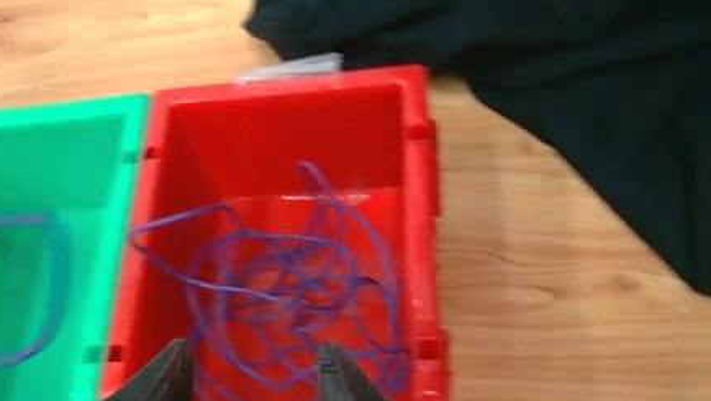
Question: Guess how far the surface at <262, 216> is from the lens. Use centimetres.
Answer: Around 35.8 centimetres.

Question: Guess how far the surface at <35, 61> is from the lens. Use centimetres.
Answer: Around 45.2 centimetres.

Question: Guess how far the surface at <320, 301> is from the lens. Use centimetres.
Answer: Around 32.9 centimetres.

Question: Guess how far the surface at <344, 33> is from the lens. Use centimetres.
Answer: Around 35.4 centimetres.

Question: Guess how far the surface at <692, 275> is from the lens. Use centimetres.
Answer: Around 30.7 centimetres.

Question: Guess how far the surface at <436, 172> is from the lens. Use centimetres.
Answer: Around 28.5 centimetres.

